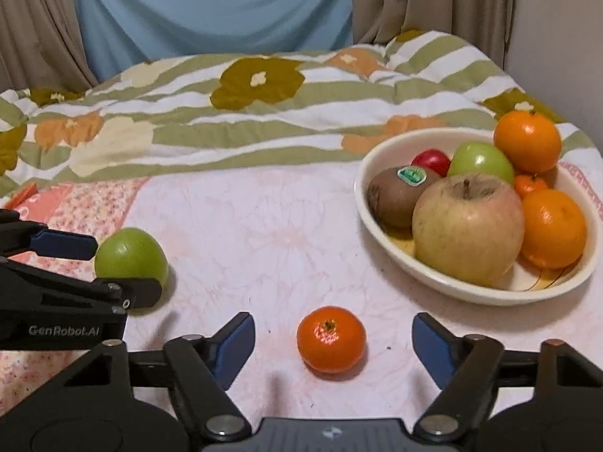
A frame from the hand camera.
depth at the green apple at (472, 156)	25.7 cm
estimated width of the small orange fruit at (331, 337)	3.7 cm
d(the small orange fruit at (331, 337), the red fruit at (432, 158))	18.5 cm
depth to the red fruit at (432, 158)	29.6 cm
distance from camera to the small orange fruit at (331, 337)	18.1 cm
